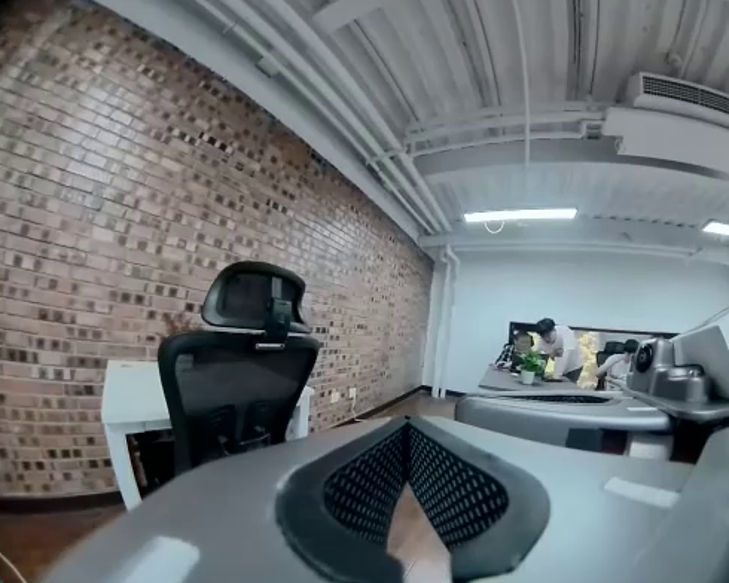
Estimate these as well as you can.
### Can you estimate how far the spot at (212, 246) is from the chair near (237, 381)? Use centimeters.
91.2 cm

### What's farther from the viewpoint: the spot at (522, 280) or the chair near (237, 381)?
the spot at (522, 280)

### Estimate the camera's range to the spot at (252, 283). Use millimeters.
607 mm

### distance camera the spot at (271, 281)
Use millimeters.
636 mm

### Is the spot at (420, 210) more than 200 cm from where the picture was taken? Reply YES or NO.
YES

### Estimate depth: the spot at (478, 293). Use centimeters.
327.2 cm

